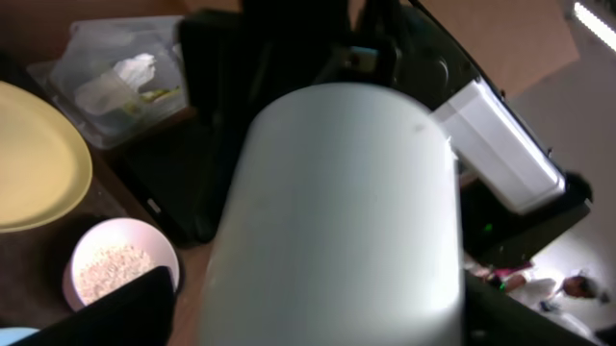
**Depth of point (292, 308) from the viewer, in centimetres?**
5.8

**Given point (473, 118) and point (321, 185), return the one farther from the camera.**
point (473, 118)

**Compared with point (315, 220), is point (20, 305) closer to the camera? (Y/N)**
N

